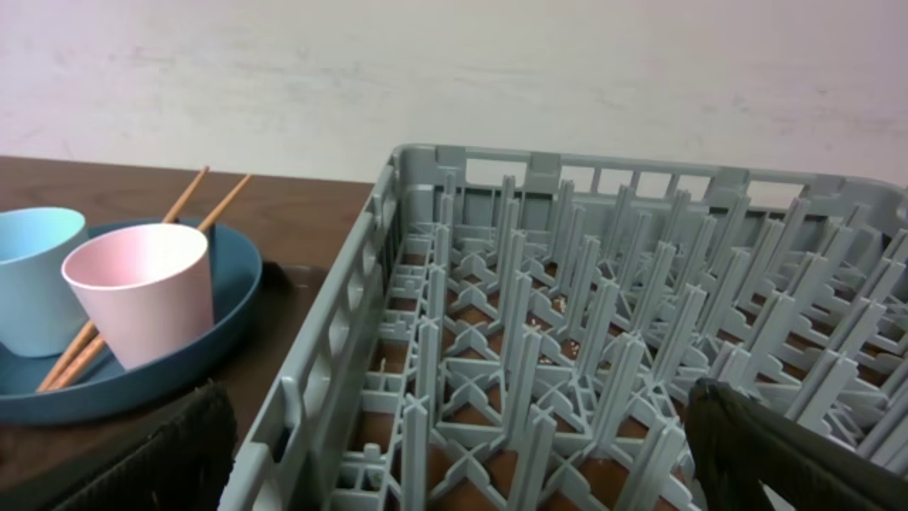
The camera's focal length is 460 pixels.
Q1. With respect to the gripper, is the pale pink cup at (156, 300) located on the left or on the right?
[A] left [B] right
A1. [A]

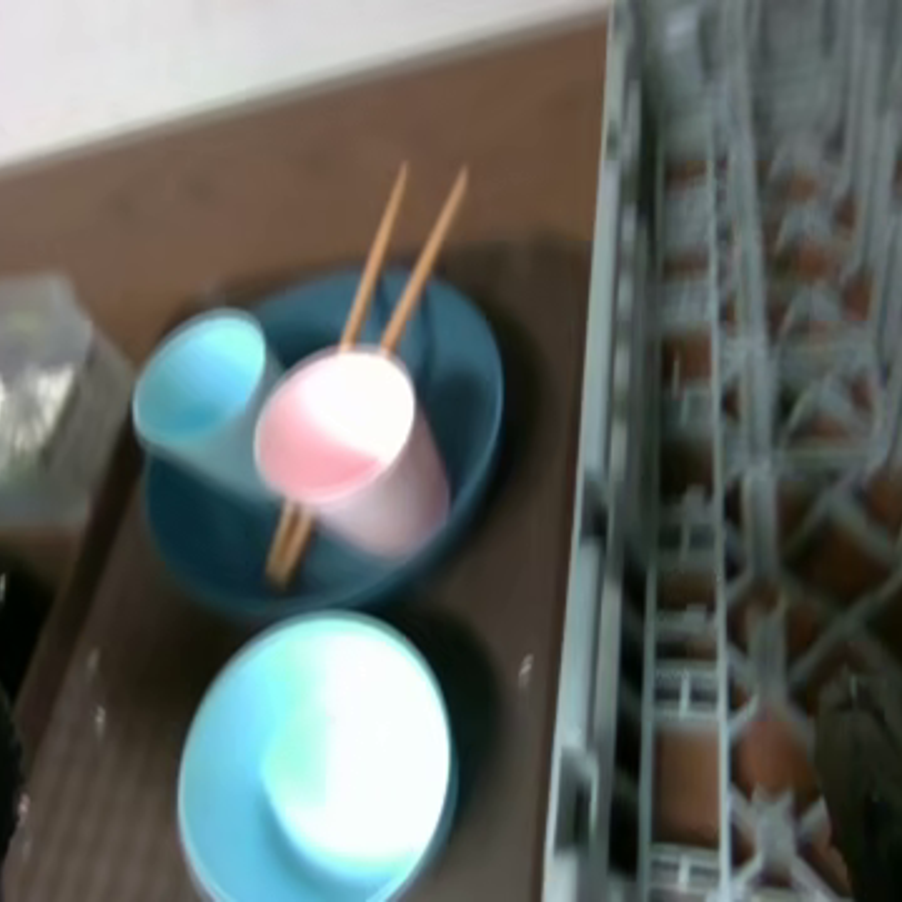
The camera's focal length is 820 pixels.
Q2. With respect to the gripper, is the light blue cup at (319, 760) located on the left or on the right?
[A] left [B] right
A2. [A]

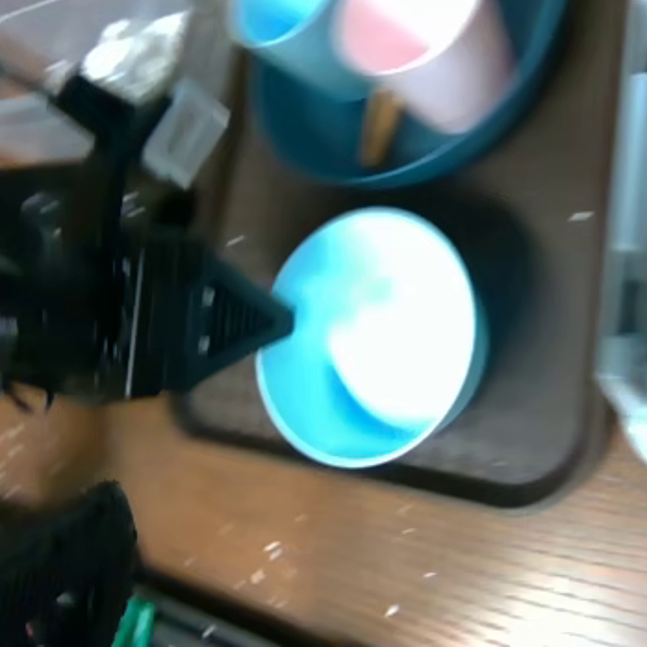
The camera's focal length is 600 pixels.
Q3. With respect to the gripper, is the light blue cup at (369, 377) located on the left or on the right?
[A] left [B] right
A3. [A]

